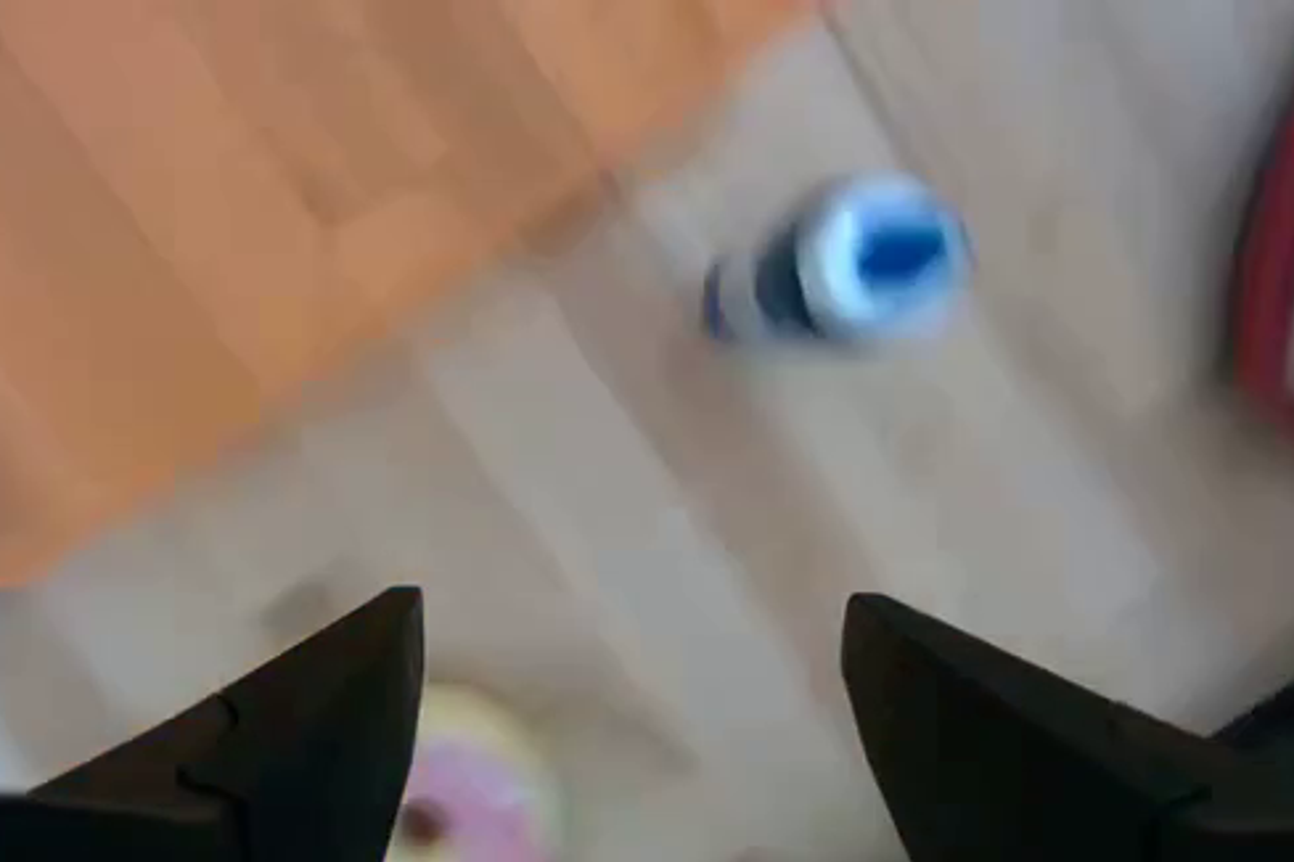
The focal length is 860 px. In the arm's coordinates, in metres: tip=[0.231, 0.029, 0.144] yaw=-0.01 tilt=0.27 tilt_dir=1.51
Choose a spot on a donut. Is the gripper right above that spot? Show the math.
Donut: pixel (469, 858)
Going straight down, the gripper lands at: (583, 494)
Offset right in the image ≈ -0.034 m
Offset up in the image ≈ -0.102 m
Image right, in the arm's axes = (cos(yaw), sin(yaw)) = (cos(-0.01), sin(-0.01)) = (1.000, -0.010)
Image up, in the arm's axes = (-sin(yaw), cos(yaw)) = (0.010, 1.000)
Move = offset right × image right + offset up × image up = -0.034 × (1.000, -0.010) + (-0.102) × (0.010, 1.000) = (-0.035, -0.102) m
Goal = tip + move = (0.231, 0.029) + (-0.035, -0.102) = (0.196, -0.073) m
Length of the move = √((-0.035)² + (-0.102)²) = 0.108 m
Lined up (within 0.02 m)? 0.108 ≥ 0.02, so no
